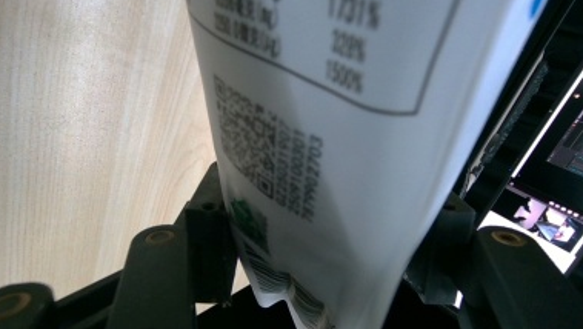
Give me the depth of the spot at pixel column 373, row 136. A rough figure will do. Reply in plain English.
Looks like 48 mm.
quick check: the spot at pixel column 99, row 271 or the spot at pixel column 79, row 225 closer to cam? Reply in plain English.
The spot at pixel column 79, row 225, I think.
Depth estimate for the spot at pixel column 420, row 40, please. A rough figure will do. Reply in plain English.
Estimated at 39 mm.
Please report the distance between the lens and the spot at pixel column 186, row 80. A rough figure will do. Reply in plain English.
213 mm, roughly.
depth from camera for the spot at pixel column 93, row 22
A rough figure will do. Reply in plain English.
It's 155 mm away.
